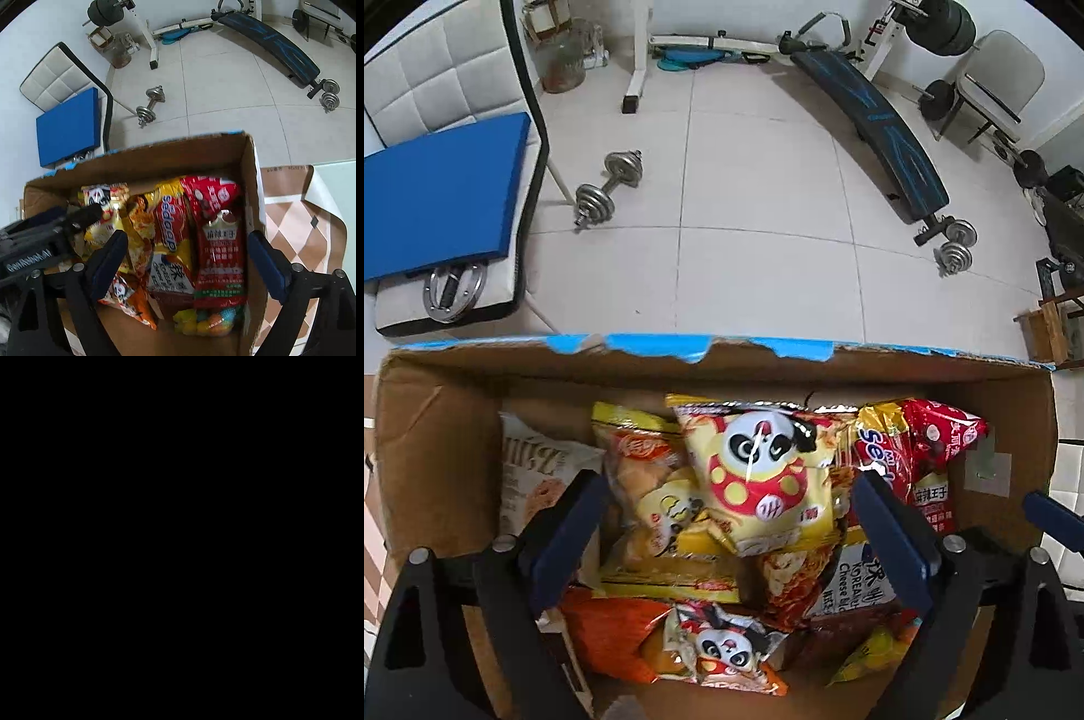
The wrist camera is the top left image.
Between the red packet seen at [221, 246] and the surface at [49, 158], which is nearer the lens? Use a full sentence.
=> Looking at the surface at [49, 158] and the red packet seen at [221, 246], what sits nearer the lens is the red packet seen at [221, 246].
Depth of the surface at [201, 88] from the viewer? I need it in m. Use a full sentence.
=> The surface at [201, 88] has a depth from the camera of 1.091 m.
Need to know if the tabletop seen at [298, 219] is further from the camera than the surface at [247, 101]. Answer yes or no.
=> no
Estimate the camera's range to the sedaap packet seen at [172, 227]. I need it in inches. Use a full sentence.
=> In camera coordinates, the sedaap packet seen at [172, 227] has a depth of 7.4 in.
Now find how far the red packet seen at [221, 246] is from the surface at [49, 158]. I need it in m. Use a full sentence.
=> The surface at [49, 158] and the red packet seen at [221, 246] are 0.914 m apart.
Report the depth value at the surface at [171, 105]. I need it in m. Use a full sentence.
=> The surface at [171, 105] sits 1.149 m from the camera.
